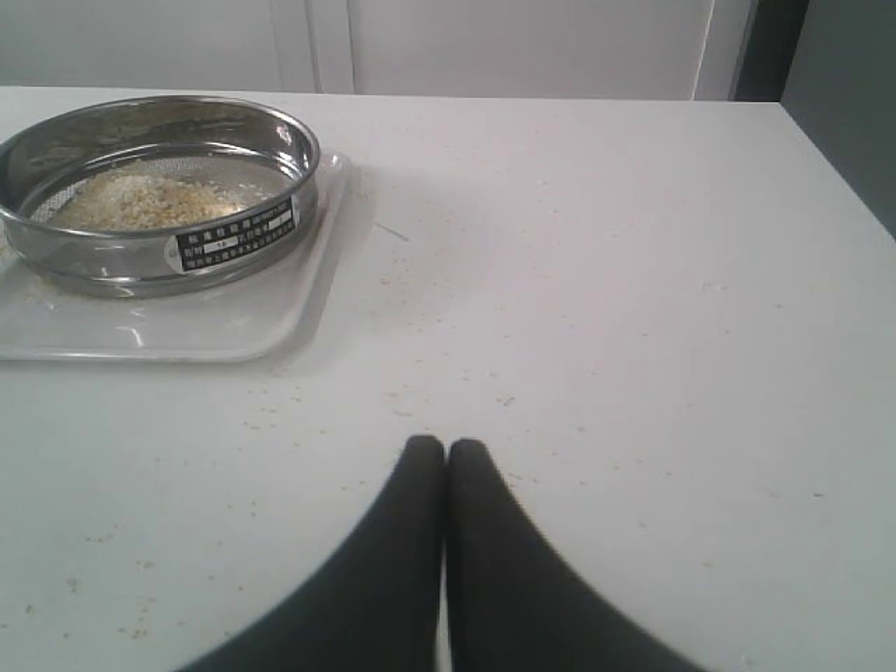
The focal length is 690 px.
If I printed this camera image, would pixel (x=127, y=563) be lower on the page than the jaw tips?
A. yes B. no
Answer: A
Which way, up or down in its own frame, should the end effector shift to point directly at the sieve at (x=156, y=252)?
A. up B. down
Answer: B
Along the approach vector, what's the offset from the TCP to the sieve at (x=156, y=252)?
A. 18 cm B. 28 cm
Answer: B
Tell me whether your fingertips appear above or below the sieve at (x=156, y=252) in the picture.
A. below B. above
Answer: A
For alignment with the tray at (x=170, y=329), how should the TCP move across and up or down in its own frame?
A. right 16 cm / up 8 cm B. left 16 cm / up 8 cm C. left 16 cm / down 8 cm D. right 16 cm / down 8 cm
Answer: C
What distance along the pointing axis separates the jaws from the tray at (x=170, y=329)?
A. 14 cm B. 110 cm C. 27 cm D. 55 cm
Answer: C
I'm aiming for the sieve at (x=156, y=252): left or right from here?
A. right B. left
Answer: B
